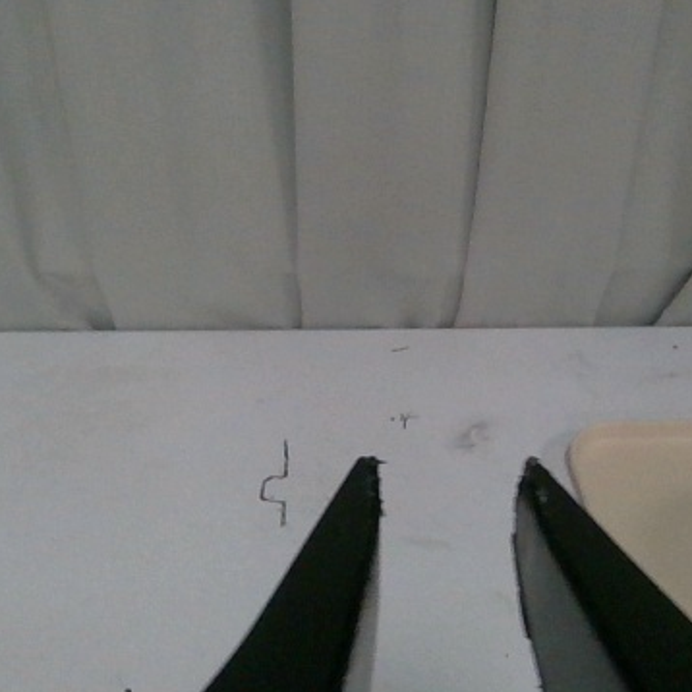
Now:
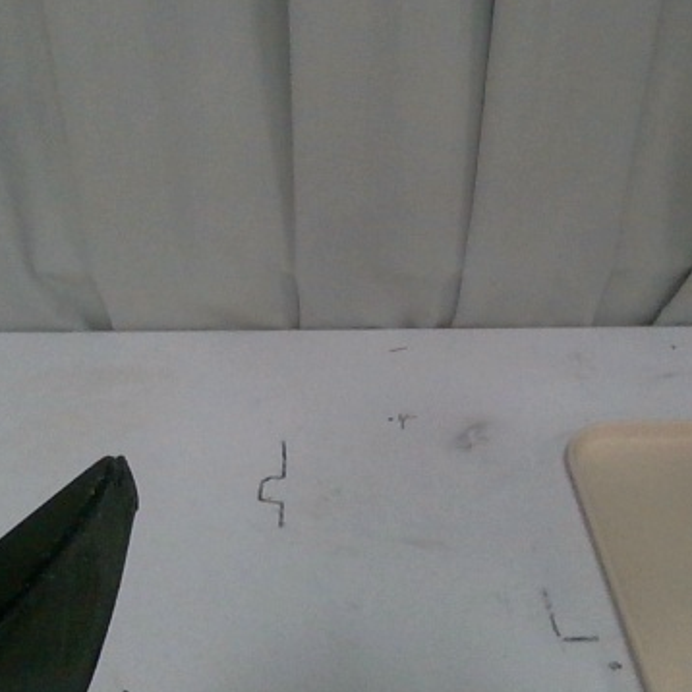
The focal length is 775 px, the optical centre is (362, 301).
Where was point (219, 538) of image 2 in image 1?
[221, 536]
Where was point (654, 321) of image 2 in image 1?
[655, 322]
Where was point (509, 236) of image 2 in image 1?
[511, 236]
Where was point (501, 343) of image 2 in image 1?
[503, 343]
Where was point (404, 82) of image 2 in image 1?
[407, 81]
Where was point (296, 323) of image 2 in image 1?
[298, 323]
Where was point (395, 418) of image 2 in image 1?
[397, 418]
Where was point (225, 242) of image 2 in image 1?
[227, 242]
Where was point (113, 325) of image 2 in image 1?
[115, 325]
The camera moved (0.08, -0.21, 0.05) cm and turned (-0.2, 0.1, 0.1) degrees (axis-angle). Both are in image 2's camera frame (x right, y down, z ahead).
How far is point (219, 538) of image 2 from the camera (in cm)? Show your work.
Same point in image 1: (221, 536)
Lens distortion: small
Without the rotation = (221, 536) rotated by (0.2, -0.1, -0.1) degrees = (220, 533)
Disparity in y = 533 - 538 = -5 px, too small to triangulate
Depth ~ 41.9 cm
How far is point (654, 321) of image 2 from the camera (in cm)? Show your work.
Same point in image 1: (655, 322)
Lens distortion: small
Without the rotation = (655, 322) rotated by (0.2, -0.1, -0.1) degrees = (653, 319)
Disparity in y = 319 - 321 = -2 px, too small to triangulate
Depth ~ 60.7 cm
